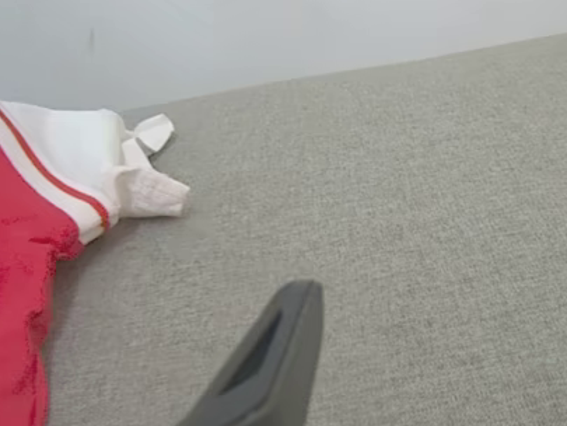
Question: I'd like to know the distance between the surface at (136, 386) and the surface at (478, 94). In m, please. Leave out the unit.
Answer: 0.22

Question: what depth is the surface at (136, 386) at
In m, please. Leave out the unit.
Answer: 0.22

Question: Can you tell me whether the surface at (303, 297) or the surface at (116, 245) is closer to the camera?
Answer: surface at (303, 297)

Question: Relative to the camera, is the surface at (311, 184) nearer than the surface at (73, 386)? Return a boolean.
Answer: False

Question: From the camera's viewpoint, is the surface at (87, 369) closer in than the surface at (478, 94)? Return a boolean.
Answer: True

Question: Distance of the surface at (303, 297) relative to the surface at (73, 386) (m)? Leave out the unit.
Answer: 0.15

